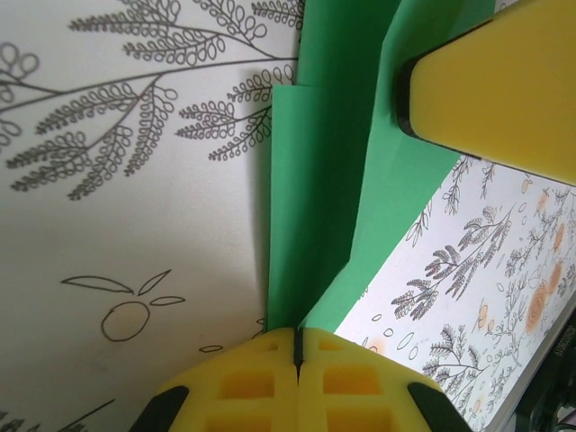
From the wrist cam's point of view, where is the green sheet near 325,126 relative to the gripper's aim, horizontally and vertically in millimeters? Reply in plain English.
Adjust 6 millimeters right and 55 millimeters up.

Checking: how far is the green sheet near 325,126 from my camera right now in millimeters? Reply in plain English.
I'd say 81 millimeters.

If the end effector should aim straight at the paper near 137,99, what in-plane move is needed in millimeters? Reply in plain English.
28 millimeters left and 64 millimeters up, roughly.

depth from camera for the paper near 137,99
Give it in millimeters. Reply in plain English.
60 millimeters.

